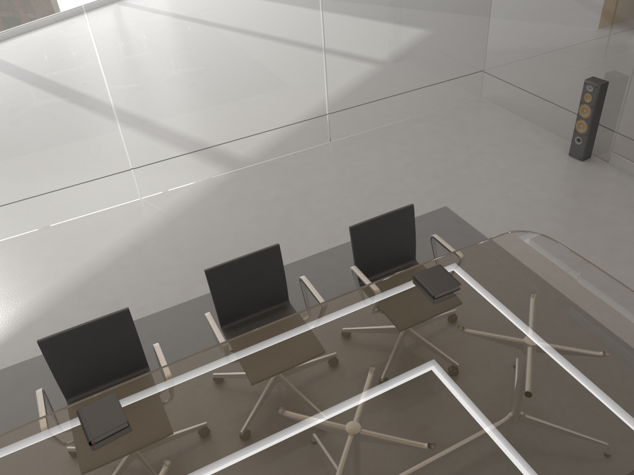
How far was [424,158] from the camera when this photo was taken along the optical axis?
17.5 feet

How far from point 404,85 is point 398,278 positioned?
3342mm

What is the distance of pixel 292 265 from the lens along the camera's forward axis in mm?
4218

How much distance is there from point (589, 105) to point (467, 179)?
1.16 metres

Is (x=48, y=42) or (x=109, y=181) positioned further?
(x=109, y=181)

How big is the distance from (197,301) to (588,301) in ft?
8.03

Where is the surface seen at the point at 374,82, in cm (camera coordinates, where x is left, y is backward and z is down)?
(-56, -559, -149)

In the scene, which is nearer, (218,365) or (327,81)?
(218,365)

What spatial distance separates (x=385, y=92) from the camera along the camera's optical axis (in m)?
5.71

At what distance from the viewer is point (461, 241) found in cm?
431

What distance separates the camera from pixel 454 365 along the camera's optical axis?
2467mm

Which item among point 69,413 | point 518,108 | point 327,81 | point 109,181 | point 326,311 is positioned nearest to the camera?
point 69,413

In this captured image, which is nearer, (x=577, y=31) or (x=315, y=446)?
(x=315, y=446)

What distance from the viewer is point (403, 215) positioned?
3.32 metres

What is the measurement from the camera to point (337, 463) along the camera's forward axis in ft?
7.02

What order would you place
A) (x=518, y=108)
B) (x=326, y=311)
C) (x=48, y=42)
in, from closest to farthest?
(x=326, y=311)
(x=48, y=42)
(x=518, y=108)

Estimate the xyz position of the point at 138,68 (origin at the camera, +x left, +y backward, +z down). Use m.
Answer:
(1.39, -4.53, -1.31)

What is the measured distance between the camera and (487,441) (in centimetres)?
217

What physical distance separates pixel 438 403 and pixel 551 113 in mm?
4033

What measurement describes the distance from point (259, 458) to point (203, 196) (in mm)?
3214

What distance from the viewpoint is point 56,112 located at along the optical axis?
4.43 meters

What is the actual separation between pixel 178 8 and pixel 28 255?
2.23 meters

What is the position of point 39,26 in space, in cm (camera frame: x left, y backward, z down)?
(194, -408, -148)
